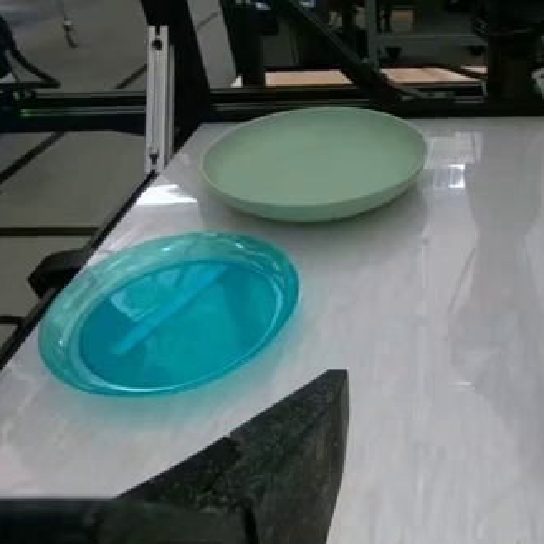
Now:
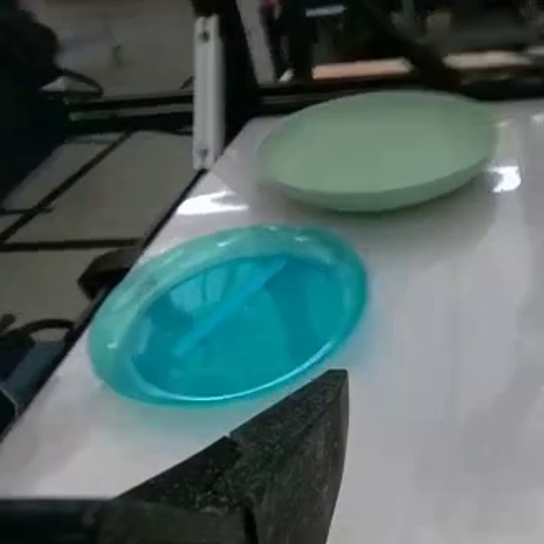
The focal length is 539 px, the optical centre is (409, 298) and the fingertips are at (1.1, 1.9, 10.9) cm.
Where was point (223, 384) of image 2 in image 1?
[164, 376]
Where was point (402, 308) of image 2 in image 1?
[331, 311]
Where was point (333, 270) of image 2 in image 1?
[268, 275]
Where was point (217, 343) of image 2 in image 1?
[159, 340]
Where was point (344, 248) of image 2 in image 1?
[280, 256]
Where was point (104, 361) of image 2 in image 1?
[54, 355]
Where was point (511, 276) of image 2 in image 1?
[432, 284]
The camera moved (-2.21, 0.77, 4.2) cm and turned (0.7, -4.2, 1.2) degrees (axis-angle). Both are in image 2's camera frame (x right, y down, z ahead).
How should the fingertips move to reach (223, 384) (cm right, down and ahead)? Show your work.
In image 1: (164, 376)
Lens distortion: small, but the shift is too small to rely on once the turn is undone
Depth by eye ≈ 27.4 cm
Right of the camera = (x - centre x) · depth / focal length = (223 - 409) · 27.4 / 539 = -9.5 cm
Down from the camera = (y - centre y) · depth / focal length = (384 - 298) · 27.4 / 539 = 4.4 cm
From the fingertips = (right, down, depth) - fingertips = (-9.5, 4.4, 27.4) - (1.1, 1.9, 10.9) = (-10.6, 2.5, 16.5) cm
Between the fingers? no
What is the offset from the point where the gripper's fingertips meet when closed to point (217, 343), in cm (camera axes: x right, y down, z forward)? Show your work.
In image 1: (159, 340)
Lens distortion: small, but the shift is too small to rely on once the turn is undone
Depth by eye ≈ 29.9 cm
Right of the camera = (x - centre x) · depth / focal length = (217 - 409) · 29.9 / 539 = -10.7 cm
Down from the camera = (y - centre y) · depth / focal length = (343 - 298) · 29.9 / 539 = 2.5 cm
From the fingertips = (right, down, depth) - fingertips = (-10.7, 2.5, 29.9) - (1.1, 1.9, 10.9) = (-11.8, 0.6, 19.0) cm
Between the fingers? no
